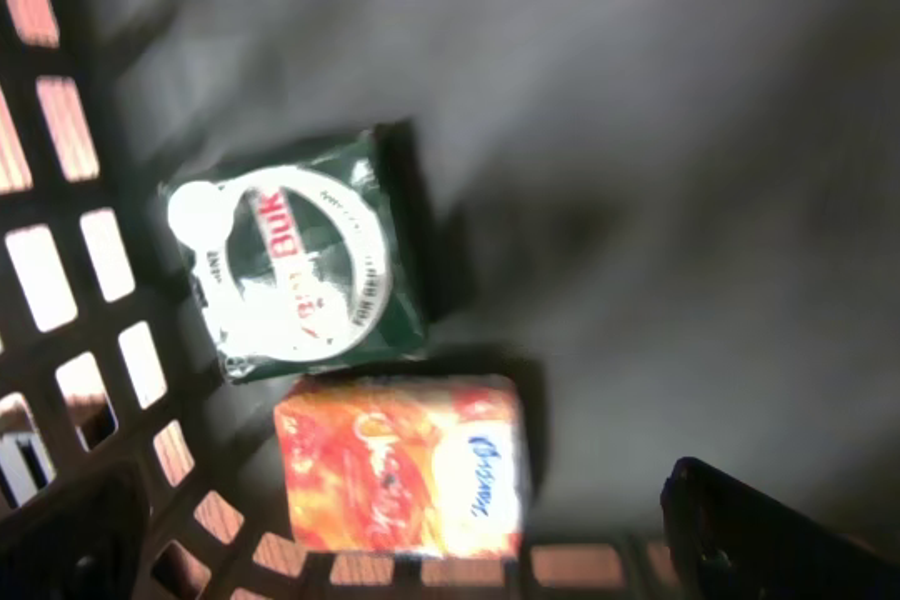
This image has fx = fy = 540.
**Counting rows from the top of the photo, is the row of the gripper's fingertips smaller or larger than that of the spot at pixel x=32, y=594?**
smaller

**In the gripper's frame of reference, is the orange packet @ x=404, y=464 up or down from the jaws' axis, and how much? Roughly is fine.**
down 4 centimeters

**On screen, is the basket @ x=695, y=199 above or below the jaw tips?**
above

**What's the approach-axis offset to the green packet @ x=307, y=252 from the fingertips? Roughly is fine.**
about 7 centimeters

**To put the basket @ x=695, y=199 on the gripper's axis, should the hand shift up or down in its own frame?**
up

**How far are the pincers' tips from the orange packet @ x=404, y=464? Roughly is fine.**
about 7 centimeters

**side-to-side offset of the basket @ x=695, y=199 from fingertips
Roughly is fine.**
right 8 centimeters

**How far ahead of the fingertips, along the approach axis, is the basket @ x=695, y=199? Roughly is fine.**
about 8 centimeters

